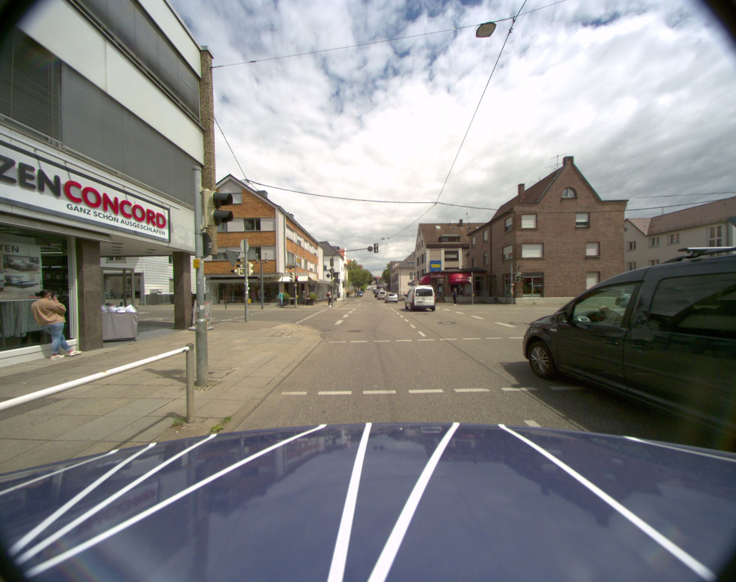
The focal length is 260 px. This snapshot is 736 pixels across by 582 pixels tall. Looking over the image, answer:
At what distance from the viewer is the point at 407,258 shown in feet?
236

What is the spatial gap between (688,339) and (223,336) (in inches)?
421

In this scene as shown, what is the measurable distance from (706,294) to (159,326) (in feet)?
50.4

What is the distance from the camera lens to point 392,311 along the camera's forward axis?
19825 millimetres

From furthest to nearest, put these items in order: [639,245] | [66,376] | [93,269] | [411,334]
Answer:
1. [639,245]
2. [411,334]
3. [93,269]
4. [66,376]

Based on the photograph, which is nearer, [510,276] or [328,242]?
[510,276]

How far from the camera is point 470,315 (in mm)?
16295

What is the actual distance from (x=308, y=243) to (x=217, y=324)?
26.2 metres

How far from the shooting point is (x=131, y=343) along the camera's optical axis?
770 centimetres

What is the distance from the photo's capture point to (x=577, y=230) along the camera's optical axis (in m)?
25.5

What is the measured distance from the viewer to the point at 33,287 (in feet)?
18.0

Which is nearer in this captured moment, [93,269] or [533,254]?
[93,269]

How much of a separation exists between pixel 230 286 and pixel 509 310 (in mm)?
28660

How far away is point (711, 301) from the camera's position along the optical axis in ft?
7.32

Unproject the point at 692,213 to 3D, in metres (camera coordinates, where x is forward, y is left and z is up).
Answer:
(28.30, -35.39, 8.80)

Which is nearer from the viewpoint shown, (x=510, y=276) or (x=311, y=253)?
(x=510, y=276)

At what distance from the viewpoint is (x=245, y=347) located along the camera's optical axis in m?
7.77

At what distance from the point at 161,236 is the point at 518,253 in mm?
27743

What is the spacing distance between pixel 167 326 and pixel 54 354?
21.9ft

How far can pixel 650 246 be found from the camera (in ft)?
101

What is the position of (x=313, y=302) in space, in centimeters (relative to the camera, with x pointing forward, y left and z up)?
(2758, 601, -92)

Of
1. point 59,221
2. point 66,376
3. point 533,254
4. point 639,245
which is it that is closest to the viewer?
point 66,376

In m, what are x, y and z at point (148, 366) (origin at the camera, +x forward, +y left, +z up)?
(5.60, 4.78, -1.57)
